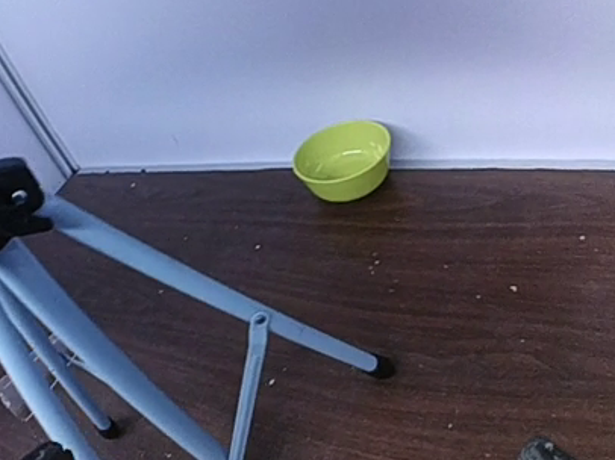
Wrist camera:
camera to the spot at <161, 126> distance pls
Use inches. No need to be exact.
Roughly 29 in

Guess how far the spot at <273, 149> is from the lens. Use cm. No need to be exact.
Roughly 69 cm

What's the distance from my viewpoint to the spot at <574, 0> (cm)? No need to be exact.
Roughly 40 cm

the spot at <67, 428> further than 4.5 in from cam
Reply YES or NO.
YES

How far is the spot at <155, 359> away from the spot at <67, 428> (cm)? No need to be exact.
Roughly 31 cm

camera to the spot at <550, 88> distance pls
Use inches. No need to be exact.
Roughly 19 in

